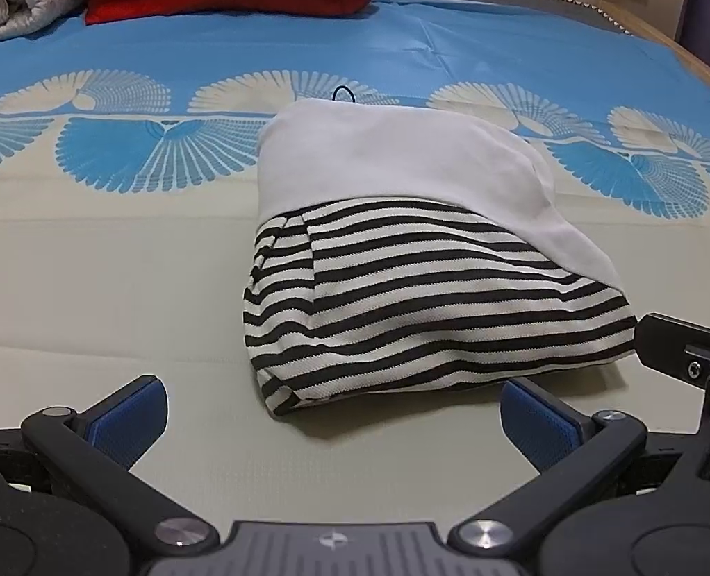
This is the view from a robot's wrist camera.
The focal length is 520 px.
Work out how far pixel <618, 397> is from the camera's viewpoint.
Close to 34.1cm.
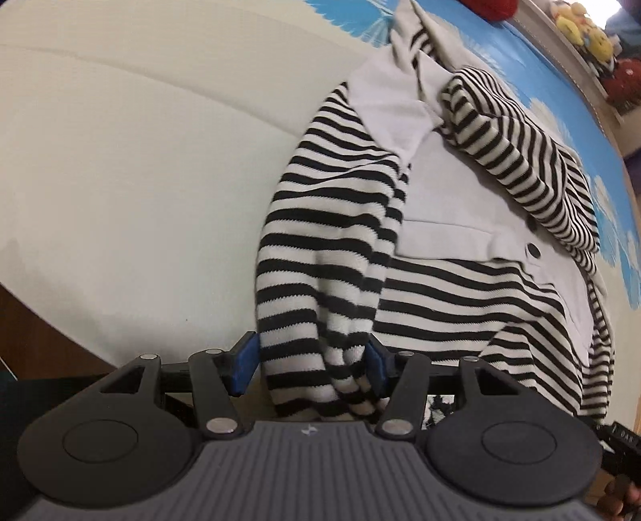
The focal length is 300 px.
Work out how far pixel <292, 97> is from the camera's viewpoint.
Close to 22.6cm.
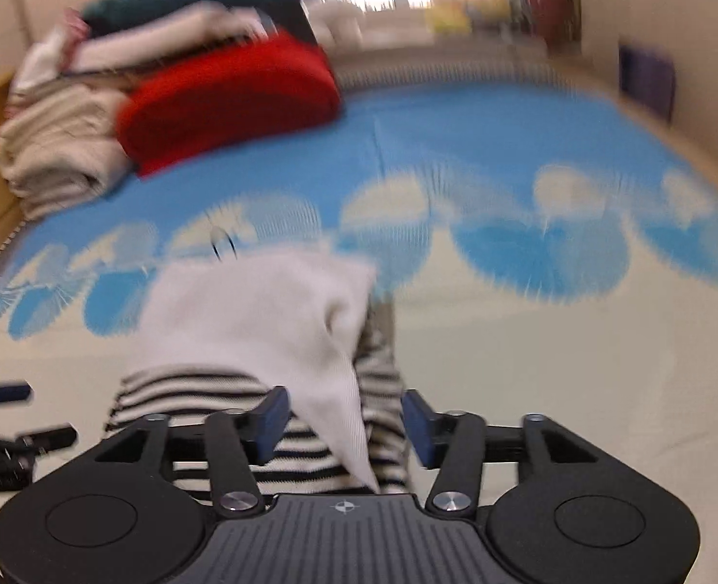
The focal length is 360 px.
Work out how far pixel <257, 46> is from the camera's viewpoint.
Close to 73.6cm.
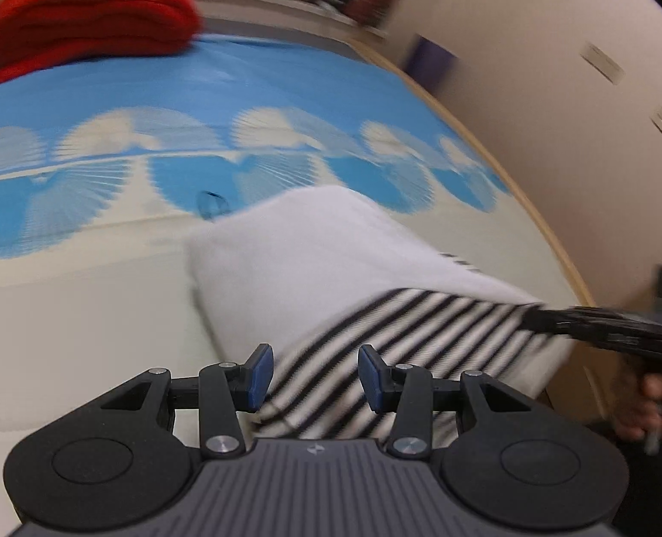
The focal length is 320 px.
Work out how far pixel <71, 204> is from the camera's viewpoint.
Close to 29.2cm.
